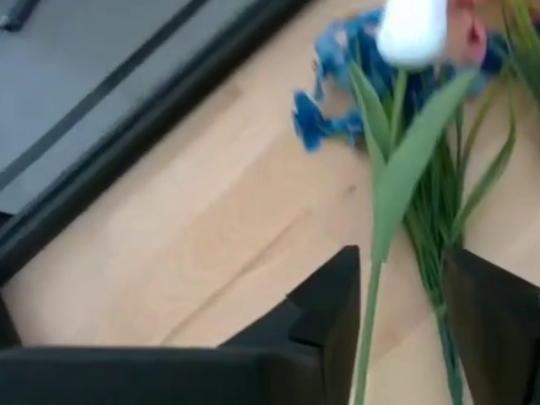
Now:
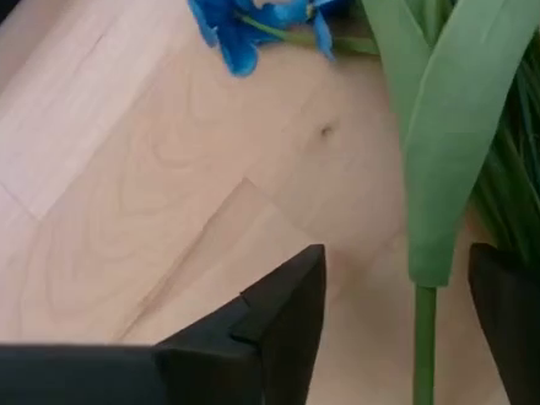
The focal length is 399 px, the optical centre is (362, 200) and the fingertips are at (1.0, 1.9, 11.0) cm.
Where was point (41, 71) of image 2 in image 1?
[211, 137]
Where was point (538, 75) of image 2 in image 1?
[447, 177]
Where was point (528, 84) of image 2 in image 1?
[441, 181]
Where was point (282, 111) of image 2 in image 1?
[330, 175]
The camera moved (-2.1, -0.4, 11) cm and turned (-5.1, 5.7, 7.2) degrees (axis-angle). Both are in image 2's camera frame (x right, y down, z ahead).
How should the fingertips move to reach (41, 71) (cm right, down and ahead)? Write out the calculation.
Match in image 1: (211, 137)
Lens distortion: small
With the camera's turn undone = (211, 137) rotated by (5.1, -5.7, -7.2) degrees = (151, 120)
Parallax in x = 151 − 41 = 110 px
Pixels from centre = 151 − 362 = -211 px
Depth = (focal length × move right − pixels from centre × move ahead) / parallax = (399 × (-2.1) − (-211) × 11) / 110 = (-837.9 − (-2321)) / 110 = 1483.1 / 110 = 13.5 cm
Right of the camera ≈ -11.1 cm
Down from the camera ≈ -4.4 cm
Offset = (right, down, depth) − fingertips = (-11.1, -4.4, 13.5) − (1.0, 1.9, 11.0) = (-12.1, -6.3, 2.5) cm
Between the fingers? no
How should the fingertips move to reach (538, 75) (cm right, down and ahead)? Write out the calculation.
Match in image 1: (447, 177)
Lens distortion: small
With the camera's turn undone = (447, 177) rotated by (5.1, -5.7, -7.2) degrees = (401, 134)
Parallax in x = 401 − 538 = -137 px
Pixels from centre = 401 − 362 = 39 px
Depth = (focal length × move right − pixels from centre × move ahead) / parallax = (399 × (-2.1) − 39 × 11) / (-137) = (-837.9 − 429) / (-137) = -1266.9 / (-137) = 9.2 cm
Right of the camera = (x − centre x) × depth / focal length = (538 − 362) × 9.2 / 399 = 4.1 cm
Down from the camera = (y − centre y) × depth / focal length = (75 − 200) × 9.2 / 399 = -2.9 cm
Offset = (right, down, depth) − fingertips = (4.1, -2.9, 9.2) − (1.0, 1.9, 11.0) = (3.1, -4.8, -1.8) cm
Between the fingers? no
